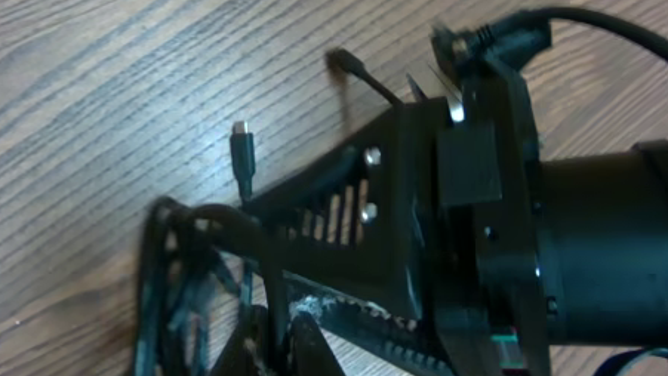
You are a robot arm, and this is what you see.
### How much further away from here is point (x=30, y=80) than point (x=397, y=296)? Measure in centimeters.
10 cm

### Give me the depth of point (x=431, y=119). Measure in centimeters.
15 cm

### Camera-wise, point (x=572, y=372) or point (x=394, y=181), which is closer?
Point (x=394, y=181)

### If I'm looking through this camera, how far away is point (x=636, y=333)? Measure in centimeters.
13 cm

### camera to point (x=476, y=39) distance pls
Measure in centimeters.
19 cm

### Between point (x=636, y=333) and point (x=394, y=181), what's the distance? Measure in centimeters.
7 cm

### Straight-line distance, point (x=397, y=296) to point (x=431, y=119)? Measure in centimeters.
5 cm

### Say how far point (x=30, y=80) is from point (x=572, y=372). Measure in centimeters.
37 cm

